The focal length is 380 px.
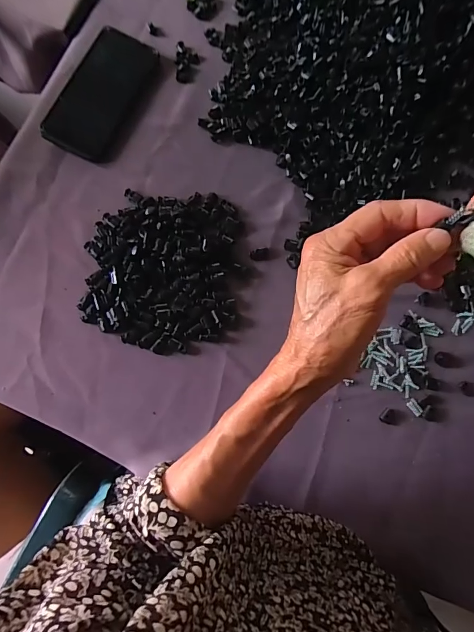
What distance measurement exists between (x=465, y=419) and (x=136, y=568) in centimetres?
33.6

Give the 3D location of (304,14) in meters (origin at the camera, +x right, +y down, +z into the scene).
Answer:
(0.081, -0.360, 0.450)

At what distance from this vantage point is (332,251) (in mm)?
215

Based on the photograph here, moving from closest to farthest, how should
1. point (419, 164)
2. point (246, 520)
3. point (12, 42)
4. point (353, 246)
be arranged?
point (353, 246) < point (246, 520) < point (419, 164) < point (12, 42)

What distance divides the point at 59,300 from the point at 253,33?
0.395 meters

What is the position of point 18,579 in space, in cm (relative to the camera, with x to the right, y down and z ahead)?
(-13.7, 16.5, 23.7)

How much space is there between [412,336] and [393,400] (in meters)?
0.071

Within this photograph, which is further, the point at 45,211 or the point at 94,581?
the point at 45,211

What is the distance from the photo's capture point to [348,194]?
42.4 cm

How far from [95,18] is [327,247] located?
47.0 cm

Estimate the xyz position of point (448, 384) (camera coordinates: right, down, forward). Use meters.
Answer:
(0.221, 0.072, 0.395)

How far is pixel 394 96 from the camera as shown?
1.379 ft

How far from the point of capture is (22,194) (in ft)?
1.401

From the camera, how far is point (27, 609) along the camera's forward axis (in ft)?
0.722

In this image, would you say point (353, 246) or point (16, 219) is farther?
point (16, 219)

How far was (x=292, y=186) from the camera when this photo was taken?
432mm

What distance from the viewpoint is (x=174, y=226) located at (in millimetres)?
407

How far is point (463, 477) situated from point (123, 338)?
14.63 inches

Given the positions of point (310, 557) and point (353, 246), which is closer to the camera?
point (353, 246)

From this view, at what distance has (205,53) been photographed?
0.459 m

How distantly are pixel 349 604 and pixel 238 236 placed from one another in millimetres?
342

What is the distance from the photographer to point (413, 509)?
0.373 meters

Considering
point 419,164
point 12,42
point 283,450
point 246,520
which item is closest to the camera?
point 246,520
